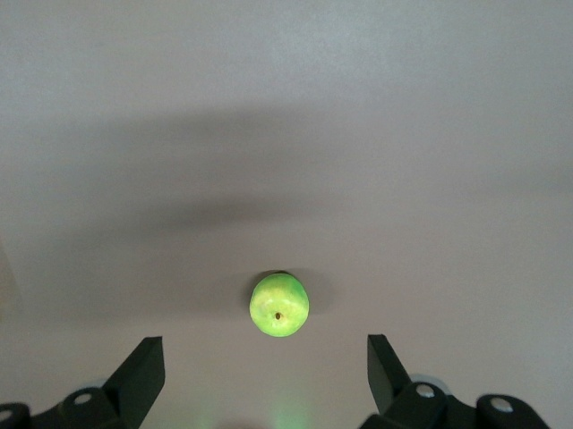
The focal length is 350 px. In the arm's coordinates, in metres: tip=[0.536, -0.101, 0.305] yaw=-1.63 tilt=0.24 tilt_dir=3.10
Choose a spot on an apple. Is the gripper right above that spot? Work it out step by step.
Apple: at (279, 304)
Spot straight below the gripper: (276, 178)
Error right in the picture ~ 0.002 m
Error up in the picture ~ -0.152 m
Picture right, in the arm's axes = (cos(yaw), sin(yaw)) = (cos(-1.63), sin(-1.63)) = (-0.059, -0.998)
Picture up, in the arm's axes = (-sin(yaw), cos(yaw)) = (0.998, -0.059)
Move = error right * picture right + error up * picture up = 0.002 * (-0.059, -0.998) + (-0.152) * (0.998, -0.059) = (-0.152, 0.007) m
Target = tip + move = (0.536, -0.101) + (-0.152, 0.007) = (0.384, -0.094) m
Distance to move = sqrt((-0.152)**2 + 0.007**2) = 0.152 m
Lined up (within 0.02 m)? 0.152 >= 0.02, so no
